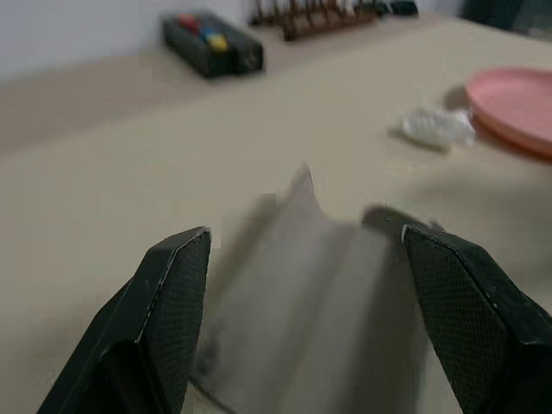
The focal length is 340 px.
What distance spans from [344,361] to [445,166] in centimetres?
22.0

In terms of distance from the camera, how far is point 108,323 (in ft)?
0.200

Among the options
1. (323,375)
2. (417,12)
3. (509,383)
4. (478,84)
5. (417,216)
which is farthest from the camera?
(417,12)

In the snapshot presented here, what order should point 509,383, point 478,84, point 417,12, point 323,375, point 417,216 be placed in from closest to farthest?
point 509,383, point 323,375, point 417,216, point 478,84, point 417,12

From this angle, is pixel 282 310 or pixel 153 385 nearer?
pixel 153 385

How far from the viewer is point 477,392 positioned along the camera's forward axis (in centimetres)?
6.6

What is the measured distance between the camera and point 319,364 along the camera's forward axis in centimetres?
17.6

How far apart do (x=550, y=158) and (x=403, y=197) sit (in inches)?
7.03

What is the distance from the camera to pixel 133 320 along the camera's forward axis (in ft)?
0.197

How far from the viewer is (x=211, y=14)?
22.05 inches

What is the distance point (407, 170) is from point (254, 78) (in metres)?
0.252

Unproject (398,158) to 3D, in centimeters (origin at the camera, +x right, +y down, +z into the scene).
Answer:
(11.7, -4.7, 32.3)

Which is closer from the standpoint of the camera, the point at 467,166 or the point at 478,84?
the point at 467,166

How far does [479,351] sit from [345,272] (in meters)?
0.154

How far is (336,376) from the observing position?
170 millimetres

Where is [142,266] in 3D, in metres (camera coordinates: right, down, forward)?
(-0.028, 0.013, 0.072)

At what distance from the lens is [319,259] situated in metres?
0.227

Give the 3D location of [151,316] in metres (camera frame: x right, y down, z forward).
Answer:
(-0.022, 0.020, 0.061)

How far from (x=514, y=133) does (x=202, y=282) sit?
0.363m

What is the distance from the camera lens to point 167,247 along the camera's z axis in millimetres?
79

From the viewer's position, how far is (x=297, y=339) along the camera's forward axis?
7.26 inches

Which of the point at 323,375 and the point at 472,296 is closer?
the point at 472,296

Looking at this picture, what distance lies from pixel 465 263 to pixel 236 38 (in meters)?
0.469
